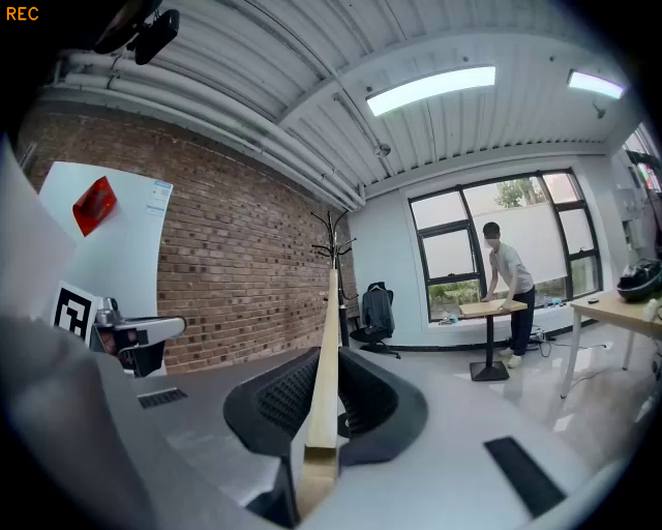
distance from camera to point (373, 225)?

268 cm

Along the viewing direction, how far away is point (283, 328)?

141 cm

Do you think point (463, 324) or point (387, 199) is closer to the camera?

Point (463, 324)

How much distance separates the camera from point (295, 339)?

149 cm

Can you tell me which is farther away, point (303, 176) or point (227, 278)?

Point (303, 176)

